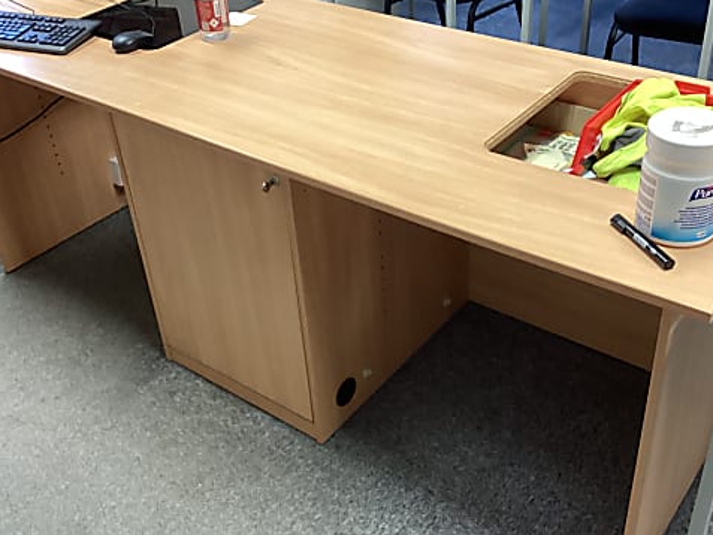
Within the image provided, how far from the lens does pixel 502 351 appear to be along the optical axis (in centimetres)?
222

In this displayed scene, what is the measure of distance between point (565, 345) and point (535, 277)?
0.20 metres

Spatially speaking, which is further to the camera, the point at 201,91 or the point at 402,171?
the point at 201,91

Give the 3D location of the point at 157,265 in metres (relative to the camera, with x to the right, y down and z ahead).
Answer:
(-0.49, -0.01, 2.08)

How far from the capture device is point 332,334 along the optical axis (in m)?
1.86

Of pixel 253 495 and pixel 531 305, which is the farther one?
pixel 531 305

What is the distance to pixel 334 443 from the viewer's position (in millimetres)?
1977

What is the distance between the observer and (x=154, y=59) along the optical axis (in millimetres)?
1930

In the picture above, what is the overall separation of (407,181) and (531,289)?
93 cm

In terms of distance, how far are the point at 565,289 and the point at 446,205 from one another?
0.91 m

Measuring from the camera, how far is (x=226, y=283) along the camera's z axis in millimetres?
1932

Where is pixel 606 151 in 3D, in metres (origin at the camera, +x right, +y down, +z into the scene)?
(0.45, -0.21, 1.50)

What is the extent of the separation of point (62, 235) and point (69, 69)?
965 millimetres

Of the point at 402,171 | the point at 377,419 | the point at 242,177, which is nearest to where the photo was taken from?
the point at 402,171

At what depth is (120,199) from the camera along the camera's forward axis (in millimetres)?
2878

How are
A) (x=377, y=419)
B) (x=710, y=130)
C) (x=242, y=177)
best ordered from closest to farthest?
(x=710, y=130)
(x=242, y=177)
(x=377, y=419)

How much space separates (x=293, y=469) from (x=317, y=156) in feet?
2.58

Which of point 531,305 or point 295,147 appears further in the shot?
point 531,305

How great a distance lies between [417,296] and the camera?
2129 millimetres

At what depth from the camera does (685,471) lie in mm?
1705

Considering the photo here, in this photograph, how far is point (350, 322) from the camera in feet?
6.26

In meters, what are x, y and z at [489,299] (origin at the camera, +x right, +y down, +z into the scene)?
(0.37, 0.09, 2.35)

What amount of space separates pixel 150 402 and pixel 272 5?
108cm
